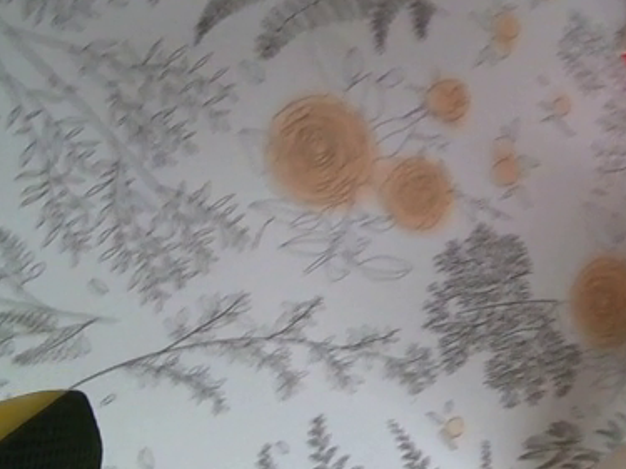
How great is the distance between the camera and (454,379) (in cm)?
25.1

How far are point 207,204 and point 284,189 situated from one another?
0.087ft

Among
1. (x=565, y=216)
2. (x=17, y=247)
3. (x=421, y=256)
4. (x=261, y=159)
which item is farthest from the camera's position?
(x=565, y=216)

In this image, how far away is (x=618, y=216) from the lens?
28.1cm

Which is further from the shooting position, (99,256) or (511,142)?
(511,142)

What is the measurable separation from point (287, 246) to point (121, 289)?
5.4 cm

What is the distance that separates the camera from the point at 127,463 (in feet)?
0.69

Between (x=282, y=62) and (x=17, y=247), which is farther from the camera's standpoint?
(x=282, y=62)

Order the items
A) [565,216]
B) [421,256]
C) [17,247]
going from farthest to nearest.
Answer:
[565,216] → [421,256] → [17,247]

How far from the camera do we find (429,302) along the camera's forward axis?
9.72 inches

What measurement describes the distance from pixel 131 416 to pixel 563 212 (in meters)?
0.18

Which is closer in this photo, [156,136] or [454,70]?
[156,136]

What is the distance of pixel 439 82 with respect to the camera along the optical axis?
24.8 centimetres

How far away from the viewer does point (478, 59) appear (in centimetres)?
25.5

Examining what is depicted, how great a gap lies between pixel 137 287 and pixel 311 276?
0.06m

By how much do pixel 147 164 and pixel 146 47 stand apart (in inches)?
1.47

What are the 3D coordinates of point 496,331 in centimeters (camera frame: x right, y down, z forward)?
(7.4, 3.9, 25.8)

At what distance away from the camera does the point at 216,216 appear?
8.63 inches

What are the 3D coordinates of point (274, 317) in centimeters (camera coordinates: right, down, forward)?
(-1.2, 2.8, 22.6)

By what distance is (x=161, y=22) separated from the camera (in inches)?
8.36

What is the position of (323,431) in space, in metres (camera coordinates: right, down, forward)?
(0.004, 0.068, 0.232)

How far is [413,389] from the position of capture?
0.802ft
